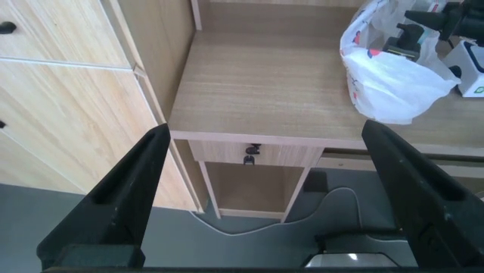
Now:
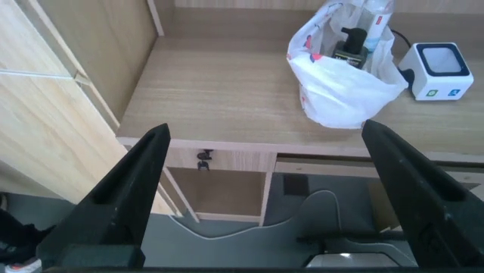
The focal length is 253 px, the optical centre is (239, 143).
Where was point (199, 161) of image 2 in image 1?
[246, 155]
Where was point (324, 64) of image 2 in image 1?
[382, 59]
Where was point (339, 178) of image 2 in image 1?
[358, 176]
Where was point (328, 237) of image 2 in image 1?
[350, 234]
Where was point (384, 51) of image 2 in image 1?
[429, 48]
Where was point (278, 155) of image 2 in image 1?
[325, 149]
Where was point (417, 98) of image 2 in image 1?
[464, 95]
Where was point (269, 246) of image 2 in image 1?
[291, 242]
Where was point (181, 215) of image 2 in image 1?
[202, 211]
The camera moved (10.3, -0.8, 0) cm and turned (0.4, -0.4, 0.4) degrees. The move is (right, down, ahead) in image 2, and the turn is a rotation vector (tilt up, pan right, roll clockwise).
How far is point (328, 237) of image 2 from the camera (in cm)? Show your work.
Same point in image 1: (350, 234)
Lens distortion: small
With the camera's turn undone = (350, 234) rotated by (-0.4, 0.4, -0.4) degrees = (353, 235)
Shift in x = 353 − 328 = 25 px
Pixels from centre = 353 − 239 = 114 px
Depth = (focal length × move right − pixels from centre × move ahead) ÷ shift = (253 × 10.3 − 114 × 0) ÷ 25 = (2605.9 − 0) ÷ 25 = 2605.9 ÷ 25 = 104.2 cm
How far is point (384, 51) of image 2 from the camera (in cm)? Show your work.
Same point in image 1: (429, 48)
Lens distortion: small
With the camera's turn undone = (429, 48) rotated by (-0.4, 0.4, -0.4) degrees = (431, 48)
Shift in x = 431 − 384 = 47 px
Pixels from centre = 431 − 239 = 192 px
Depth = (focal length × move right − pixels from centre × move ahead) ÷ shift = (253 × 10.3 − 192 × 0) ÷ 47 = (2605.9 − 0) ÷ 47 = 2605.9 ÷ 47 = 55.4 cm
